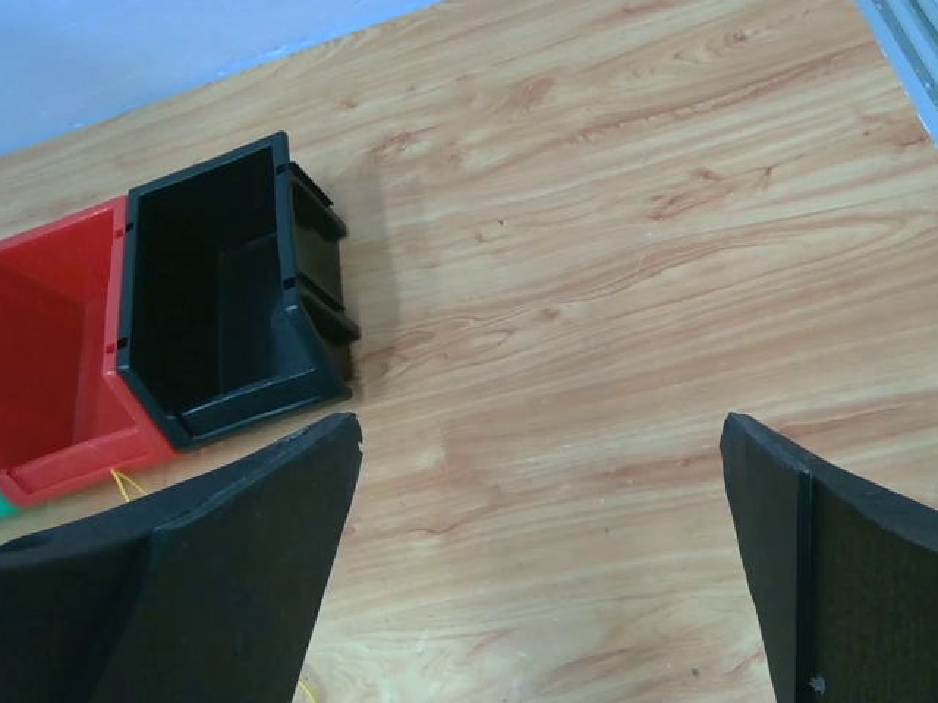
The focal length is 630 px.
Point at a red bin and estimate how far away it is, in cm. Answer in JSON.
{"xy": [49, 421], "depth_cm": 43.7}
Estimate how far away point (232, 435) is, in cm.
42.1
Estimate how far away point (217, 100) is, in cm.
57.1
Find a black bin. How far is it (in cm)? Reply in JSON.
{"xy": [238, 330], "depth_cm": 45.5}
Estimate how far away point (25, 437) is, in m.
0.418
